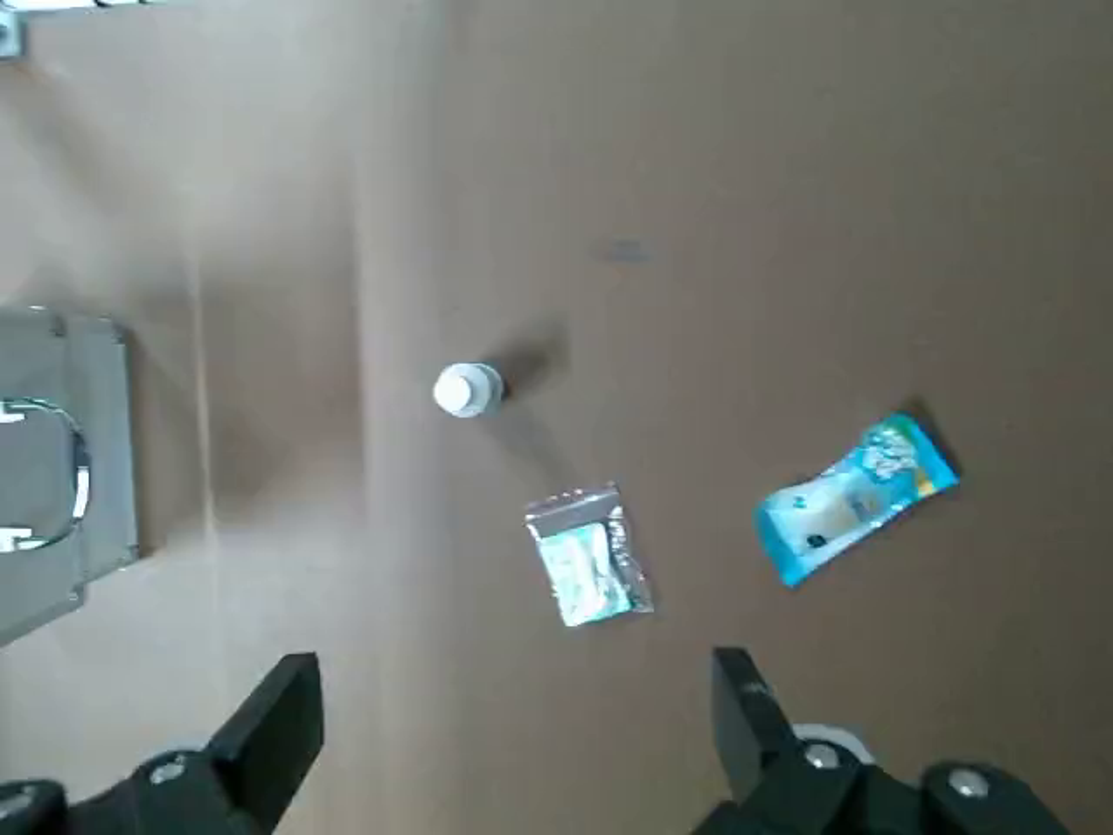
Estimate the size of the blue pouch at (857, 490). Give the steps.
Real span ≈ 17.0 cm
Edges: (765, 548), (932, 444)
Span in the image = √((932 − 765)² + (548 − 444)²) = 197 px
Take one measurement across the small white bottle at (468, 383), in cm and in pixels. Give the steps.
Real span ≈ 4.6 cm
Edges: (468, 362), (468, 416)
Span in the image = 416 − 362 = 54 px
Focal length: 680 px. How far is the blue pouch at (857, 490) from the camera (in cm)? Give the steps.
Depth = focal length × real span / span in the image = 680 × 17.0 / 197 = 58.7 cm
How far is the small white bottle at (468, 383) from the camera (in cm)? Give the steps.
Depth = focal length × real span / span in the image = 680 × 4.6 / 54 = 57.9 cm
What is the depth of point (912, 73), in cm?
56.8
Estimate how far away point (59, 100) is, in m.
0.66
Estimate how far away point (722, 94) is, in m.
0.59
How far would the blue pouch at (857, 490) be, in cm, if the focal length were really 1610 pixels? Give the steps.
Depth = focal length × real span / span in the image = 1610 × 17.0 / 197 = 138.9 cm
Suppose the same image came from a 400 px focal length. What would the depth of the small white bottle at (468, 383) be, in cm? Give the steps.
Depth = focal length × real span / span in the image = 400 × 4.6 / 54 = 34.1 cm
